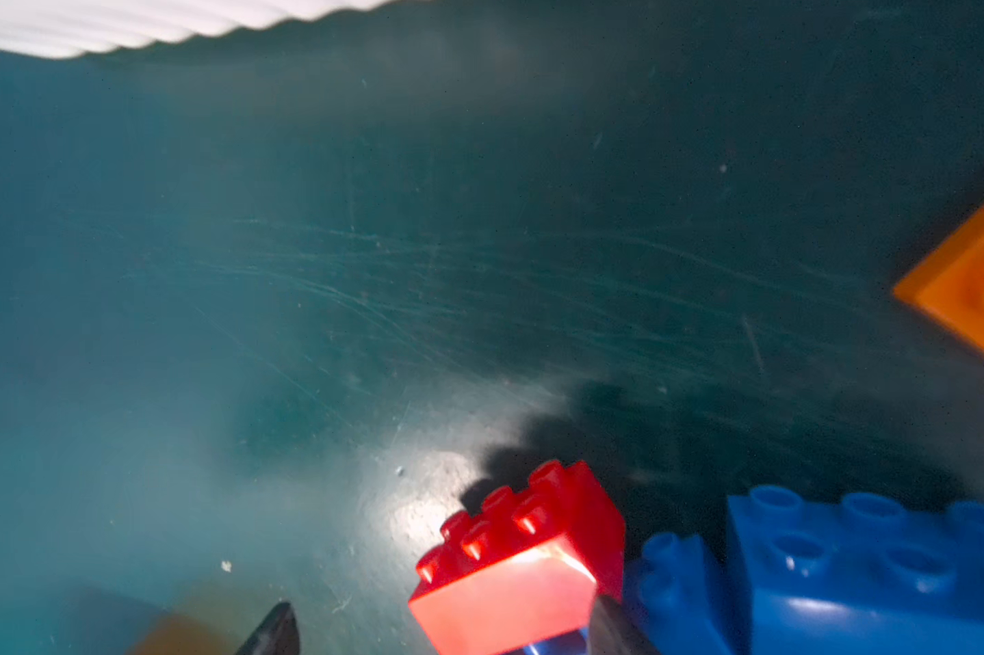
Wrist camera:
Question: If you walked around to the far side and faced the camera, would the blue brick at pixel (920, 615) be on your left or right relative to the red block at pixel (523, 563)?
Answer: Left

Question: If the red block at pixel (523, 563) tows the blue brick at pixel (920, 615) behind it, which way is the pair heading in the image, right or left?
Answer: Left

